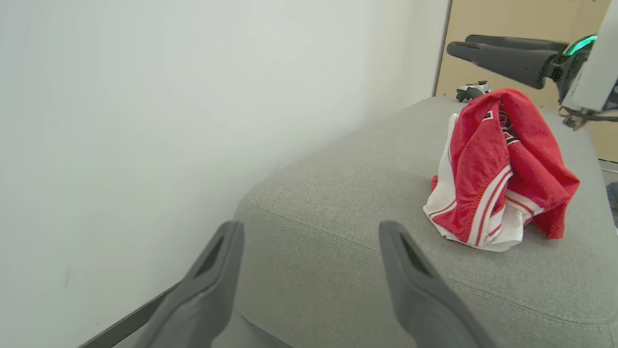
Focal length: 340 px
Seen from the camera, the seat at <360, 220> lies at a depth of four hundred eighty-five millimetres.
The estimated depth of point <95, 115> from the camera is six hundred one millimetres.
The Euclidean distance from point <111, 294> to the jersey at <501, 171> measures seven hundred forty millimetres.
Relative to the camera, the jersey at <501, 171> sits at a depth of three hundred ninety-eight millimetres.
By my estimate, point <111, 294> is six hundred eighty-three millimetres from the camera.
